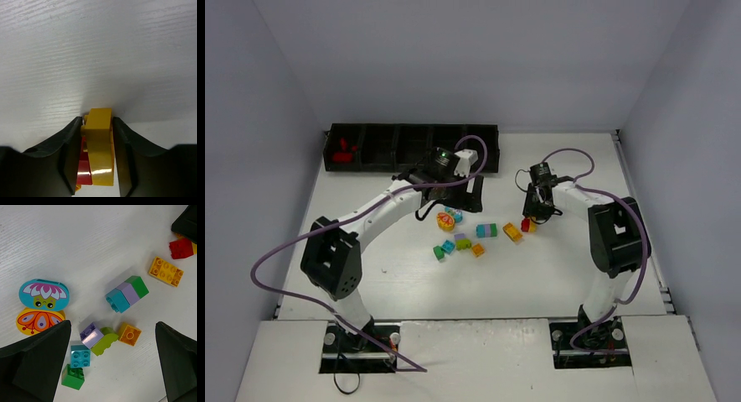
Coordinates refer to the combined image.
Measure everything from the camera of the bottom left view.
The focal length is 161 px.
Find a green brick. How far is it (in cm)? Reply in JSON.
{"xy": [73, 376], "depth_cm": 25.0}
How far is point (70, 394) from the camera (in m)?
0.290
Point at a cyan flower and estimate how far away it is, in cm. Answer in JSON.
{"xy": [44, 295], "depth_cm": 21.2}
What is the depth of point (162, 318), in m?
0.315
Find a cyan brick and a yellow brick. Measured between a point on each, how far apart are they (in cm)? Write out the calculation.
Cyan brick: pixel (81, 355), depth ≈ 26.0 cm
Yellow brick: pixel (166, 271), depth ≈ 27.5 cm
Difference in the image plane ≈ 20.0 cm
Depth difference = 27.5 - 26.0 = 1.5 cm
Straight-line distance = √(difference in the image plane² + depth difference²) = √(20.0² + 1.5²) = 20.1 cm
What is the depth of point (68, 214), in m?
0.228
